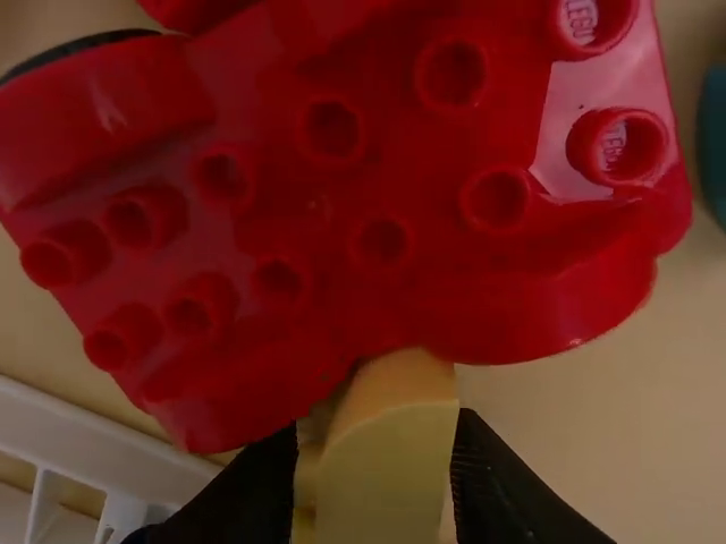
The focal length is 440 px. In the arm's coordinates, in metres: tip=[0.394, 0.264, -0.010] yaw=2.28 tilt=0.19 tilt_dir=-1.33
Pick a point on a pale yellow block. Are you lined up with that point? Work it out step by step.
Pale yellow block: pixel (385, 482)
Spot straight below the gripper: (374, 436)
Gap right in the image ≈ 0.005 m
Gap up in the image ≈ 0.012 m (as if seen from straight overhead; perspective puts the point's pixel below the landing spot)
Image right, in the arm's axes = (cos(yaw), sin(yaw)) = (cos(2.28), sin(2.28)) = (-0.651, 0.759)
Image up, in the arm's axes = (-sin(yaw), cos(yaw)) = (-0.759, -0.651)
Move = gap right × image right + gap up × image up = 0.005 × (-0.651, 0.759) + 0.012 × (-0.759, -0.651) = (-0.012, -0.004) m
New position = tip + move = (0.394, 0.264) + (-0.012, -0.004) = (0.382, 0.260) m
Length of the move = √((-0.012)² + (-0.004)²) = 0.013 m
Lined up (within 0.02 m)? 0.013 < 0.02, so yes
